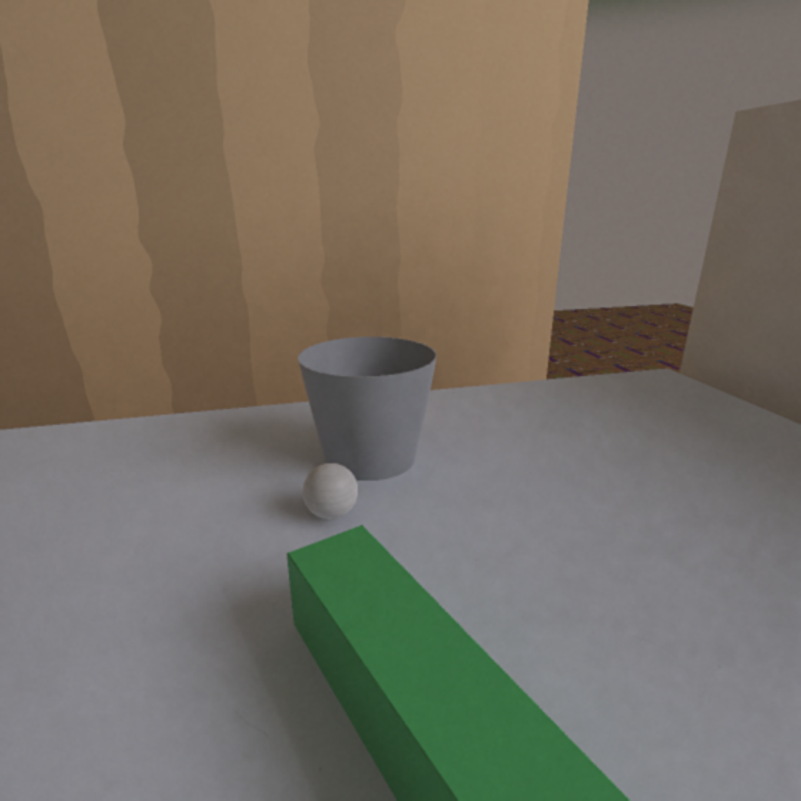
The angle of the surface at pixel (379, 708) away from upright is 0°.
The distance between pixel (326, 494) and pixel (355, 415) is 7.2cm.
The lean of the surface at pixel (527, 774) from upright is 90°.
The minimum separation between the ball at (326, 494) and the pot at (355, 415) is 2.8cm.
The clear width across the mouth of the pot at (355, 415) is 12.1cm.
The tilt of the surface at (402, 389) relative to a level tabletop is 81°.
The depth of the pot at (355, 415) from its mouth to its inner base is 9.7cm.
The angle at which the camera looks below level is 22°.
